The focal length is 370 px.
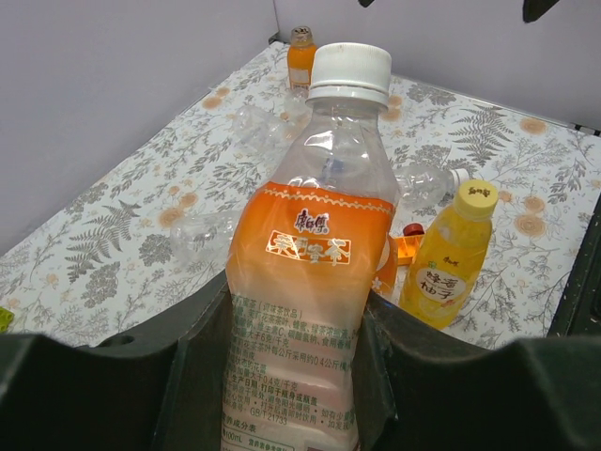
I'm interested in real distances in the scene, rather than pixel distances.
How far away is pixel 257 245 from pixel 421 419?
0.204 feet

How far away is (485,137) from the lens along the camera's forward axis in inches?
24.31

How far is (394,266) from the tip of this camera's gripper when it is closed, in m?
0.224

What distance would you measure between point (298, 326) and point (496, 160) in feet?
1.977

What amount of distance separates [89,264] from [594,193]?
754mm

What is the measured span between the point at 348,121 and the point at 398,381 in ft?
0.314

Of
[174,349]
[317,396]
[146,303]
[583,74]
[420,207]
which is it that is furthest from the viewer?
[583,74]

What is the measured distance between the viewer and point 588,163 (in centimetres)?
56.3

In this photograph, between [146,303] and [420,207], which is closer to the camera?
[146,303]

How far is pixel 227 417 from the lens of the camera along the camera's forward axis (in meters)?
0.102

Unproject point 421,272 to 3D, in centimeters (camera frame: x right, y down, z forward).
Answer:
(12.6, 4.3, 36.3)

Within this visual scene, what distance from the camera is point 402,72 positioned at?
2.524 feet

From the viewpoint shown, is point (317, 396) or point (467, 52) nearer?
point (317, 396)

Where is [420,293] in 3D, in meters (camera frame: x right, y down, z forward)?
(0.133, 0.068, 0.384)

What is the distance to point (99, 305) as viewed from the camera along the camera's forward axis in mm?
508

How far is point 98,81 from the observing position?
0.605m

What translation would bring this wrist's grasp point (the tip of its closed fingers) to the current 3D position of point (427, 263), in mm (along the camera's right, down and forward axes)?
(129, 15, 198)

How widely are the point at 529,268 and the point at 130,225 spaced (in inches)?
22.84

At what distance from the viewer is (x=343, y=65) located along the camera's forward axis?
0.128 meters

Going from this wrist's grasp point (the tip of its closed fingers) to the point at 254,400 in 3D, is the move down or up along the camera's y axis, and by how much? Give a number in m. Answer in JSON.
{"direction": "down", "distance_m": 0.028}

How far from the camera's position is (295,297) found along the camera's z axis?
99 millimetres

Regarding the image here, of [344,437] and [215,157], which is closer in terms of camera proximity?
[344,437]

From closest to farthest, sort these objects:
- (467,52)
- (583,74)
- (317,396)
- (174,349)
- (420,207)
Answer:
(174,349) < (317,396) < (420,207) < (583,74) < (467,52)

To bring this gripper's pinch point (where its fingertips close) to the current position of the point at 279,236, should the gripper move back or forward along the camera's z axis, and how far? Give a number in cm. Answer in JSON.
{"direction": "back", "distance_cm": 4.4}

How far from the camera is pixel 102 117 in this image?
2.087ft

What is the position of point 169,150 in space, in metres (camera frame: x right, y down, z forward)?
(-0.229, -0.145, 0.681)

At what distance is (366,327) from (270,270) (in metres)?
0.030
